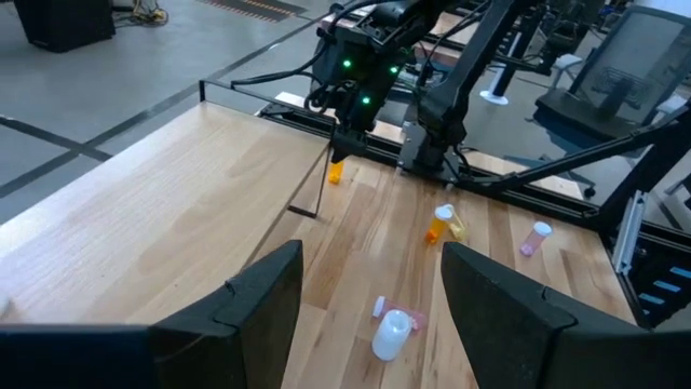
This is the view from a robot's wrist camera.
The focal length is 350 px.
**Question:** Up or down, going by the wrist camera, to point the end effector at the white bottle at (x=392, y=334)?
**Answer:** Down

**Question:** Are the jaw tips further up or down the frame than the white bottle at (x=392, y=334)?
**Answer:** Up

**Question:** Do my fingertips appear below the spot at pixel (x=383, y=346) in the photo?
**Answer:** No

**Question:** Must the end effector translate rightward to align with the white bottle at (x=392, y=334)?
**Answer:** Yes

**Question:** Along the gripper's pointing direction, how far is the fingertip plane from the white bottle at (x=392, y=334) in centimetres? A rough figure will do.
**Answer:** Roughly 21cm

